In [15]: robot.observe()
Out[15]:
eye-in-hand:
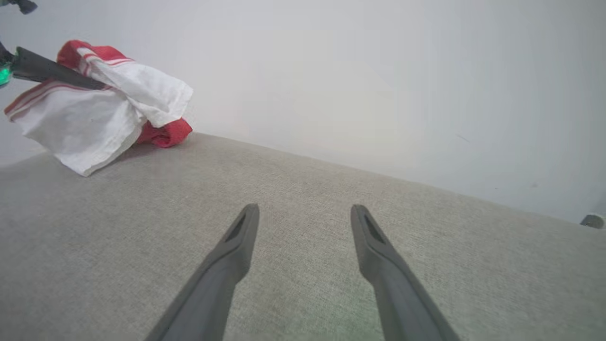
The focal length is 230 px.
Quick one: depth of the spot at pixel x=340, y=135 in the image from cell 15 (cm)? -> approximately 52.2 cm
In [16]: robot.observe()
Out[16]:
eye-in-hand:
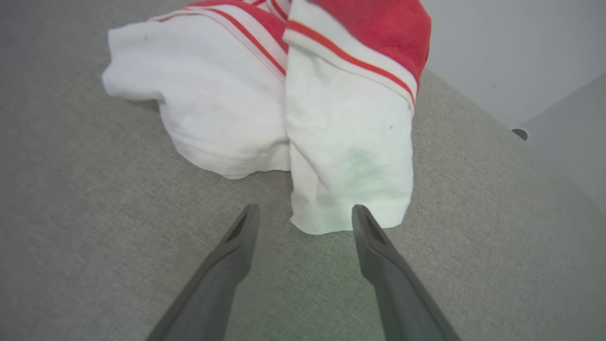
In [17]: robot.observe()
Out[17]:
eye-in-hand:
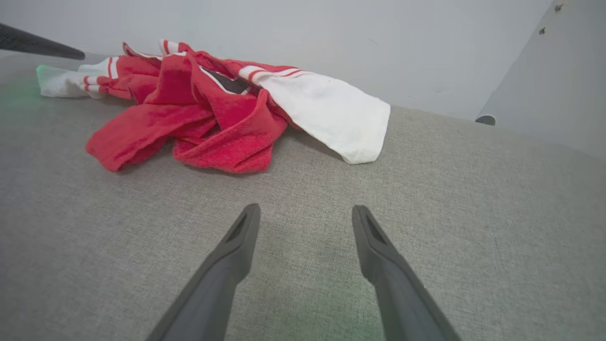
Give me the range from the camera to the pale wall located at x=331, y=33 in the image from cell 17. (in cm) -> approximately 45.0 cm
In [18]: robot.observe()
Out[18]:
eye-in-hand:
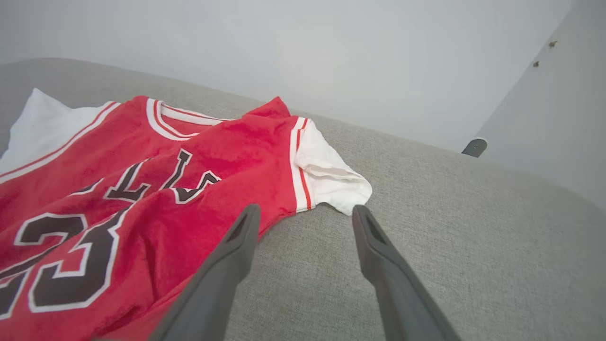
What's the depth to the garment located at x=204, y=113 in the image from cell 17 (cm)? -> approximately 19.4 cm
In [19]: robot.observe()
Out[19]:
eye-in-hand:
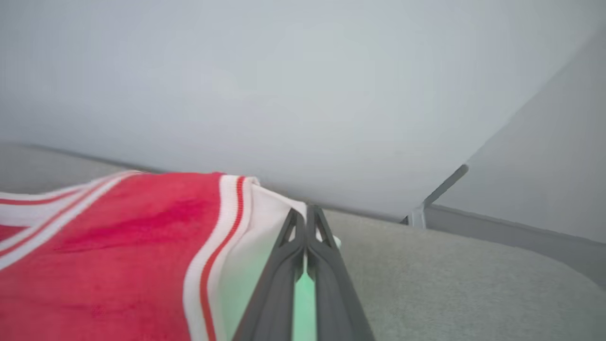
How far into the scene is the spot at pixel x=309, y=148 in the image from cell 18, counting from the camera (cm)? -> approximately 27.0 cm
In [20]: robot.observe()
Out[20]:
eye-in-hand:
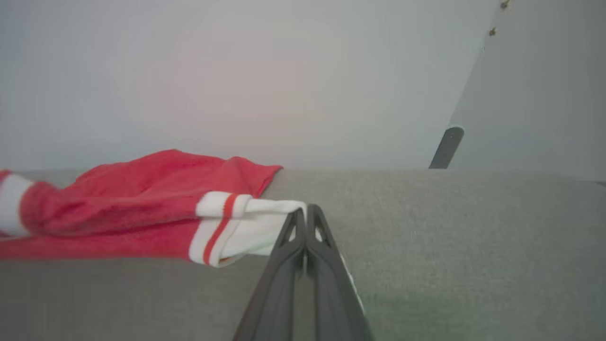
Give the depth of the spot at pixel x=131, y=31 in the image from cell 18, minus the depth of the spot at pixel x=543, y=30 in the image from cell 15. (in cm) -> 21.7 cm
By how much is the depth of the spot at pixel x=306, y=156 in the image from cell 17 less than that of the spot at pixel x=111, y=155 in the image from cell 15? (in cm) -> 9.6 cm
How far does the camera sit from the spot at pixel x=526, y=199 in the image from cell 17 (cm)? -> approximately 21.3 cm
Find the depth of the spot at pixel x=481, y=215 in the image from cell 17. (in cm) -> approximately 19.3 cm
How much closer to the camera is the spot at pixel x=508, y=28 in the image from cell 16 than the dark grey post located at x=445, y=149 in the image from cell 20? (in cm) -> 10.0 cm
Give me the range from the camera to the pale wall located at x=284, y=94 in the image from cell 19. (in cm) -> approximately 30.6 cm
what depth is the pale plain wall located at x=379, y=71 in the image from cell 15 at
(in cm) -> approximately 43.7 cm
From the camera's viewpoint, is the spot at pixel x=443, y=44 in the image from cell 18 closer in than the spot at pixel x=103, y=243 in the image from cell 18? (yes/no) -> no
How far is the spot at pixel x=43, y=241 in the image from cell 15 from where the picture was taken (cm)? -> approximately 20.1 cm
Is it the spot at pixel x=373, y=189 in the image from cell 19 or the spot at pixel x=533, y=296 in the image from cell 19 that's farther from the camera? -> the spot at pixel x=373, y=189 in the image from cell 19
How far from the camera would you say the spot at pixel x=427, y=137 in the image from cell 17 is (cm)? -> approximately 26.8 cm
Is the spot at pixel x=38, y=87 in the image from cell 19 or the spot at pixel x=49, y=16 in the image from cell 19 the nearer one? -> the spot at pixel x=49, y=16 in the image from cell 19
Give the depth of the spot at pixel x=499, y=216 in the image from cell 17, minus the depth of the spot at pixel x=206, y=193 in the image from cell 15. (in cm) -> -6.5 cm
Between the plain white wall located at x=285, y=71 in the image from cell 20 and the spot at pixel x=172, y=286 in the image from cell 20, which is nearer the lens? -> the spot at pixel x=172, y=286 in the image from cell 20
